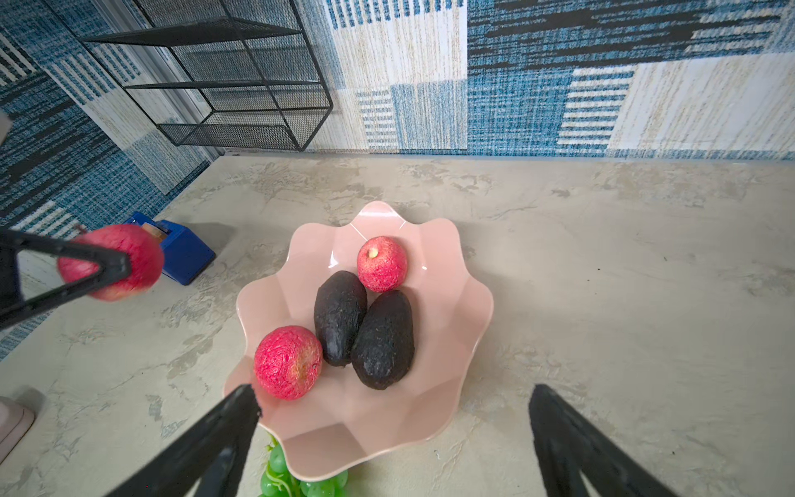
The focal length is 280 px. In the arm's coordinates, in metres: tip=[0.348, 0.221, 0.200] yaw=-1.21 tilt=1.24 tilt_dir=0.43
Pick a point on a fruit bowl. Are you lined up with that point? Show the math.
Fruit bowl: pixel (346, 423)
Where the gripper would land if lowered straight down: (438, 476)
Error right in the image ~ -0.071 m
Error up in the image ~ 0.033 m
Image right, in the arm's axes = (cos(yaw), sin(yaw)) = (cos(-1.21), sin(-1.21)) = (0.353, -0.936)
Image up, in the arm's axes = (-sin(yaw), cos(yaw)) = (0.936, 0.353)
Move = error right * image right + error up * image up = -0.071 * (0.353, -0.936) + 0.033 * (0.936, 0.353) = (0.006, 0.078) m
New position = tip + move = (0.348, 0.221) + (0.006, 0.078) = (0.354, 0.299) m
Distance to move = sqrt(0.006**2 + 0.078**2) = 0.078 m
Lined up (within 0.02 m)? 0.078 >= 0.02, so no
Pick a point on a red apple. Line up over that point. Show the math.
Red apple: pixel (382, 264)
Where the gripper would land if lowered straight down: (438, 476)
Error right in the image ~ -0.031 m
Error up in the image ~ 0.155 m
Image right, in the arm's axes = (cos(yaw), sin(yaw)) = (cos(-1.21), sin(-1.21)) = (0.353, -0.936)
Image up, in the arm's axes = (-sin(yaw), cos(yaw)) = (0.936, 0.353)
Move = error right * image right + error up * image up = -0.031 * (0.353, -0.936) + 0.155 * (0.936, 0.353) = (0.134, 0.084) m
New position = tip + move = (0.348, 0.221) + (0.134, 0.084) = (0.482, 0.305) m
Distance to move = sqrt(0.134**2 + 0.084**2) = 0.158 m
Already lined up (within 0.02 m)? 0.158 >= 0.02, so no
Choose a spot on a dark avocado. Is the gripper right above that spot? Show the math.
Dark avocado: pixel (382, 354)
Where the gripper would land if lowered straight down: (438, 476)
Error right in the image ~ -0.033 m
Error up in the image ~ 0.072 m
Image right, in the arm's axes = (cos(yaw), sin(yaw)) = (cos(-1.21), sin(-1.21)) = (0.353, -0.936)
Image up, in the arm's axes = (-sin(yaw), cos(yaw)) = (0.936, 0.353)
Move = error right * image right + error up * image up = -0.033 * (0.353, -0.936) + 0.072 * (0.936, 0.353) = (0.056, 0.056) m
New position = tip + move = (0.348, 0.221) + (0.056, 0.056) = (0.404, 0.277) m
Distance to move = sqrt(0.056**2 + 0.056**2) = 0.079 m
Lined up (within 0.02 m)? 0.079 >= 0.02, so no
